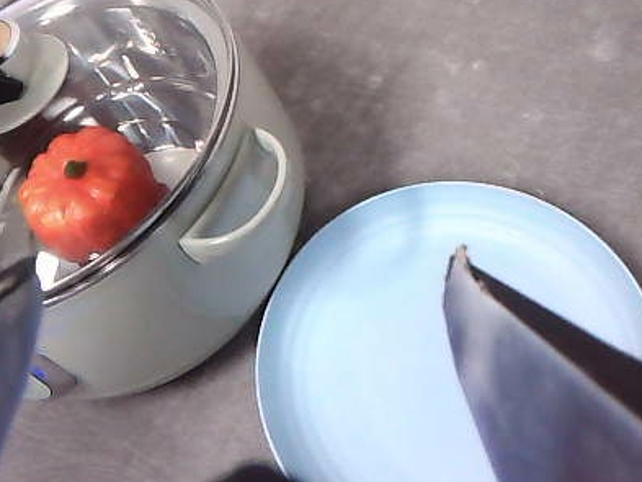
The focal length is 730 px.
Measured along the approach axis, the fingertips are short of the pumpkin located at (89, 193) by 0.253 m.
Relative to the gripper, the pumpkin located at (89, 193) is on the left.
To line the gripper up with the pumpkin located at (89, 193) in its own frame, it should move 0.086 m to the left and 0.106 m down.
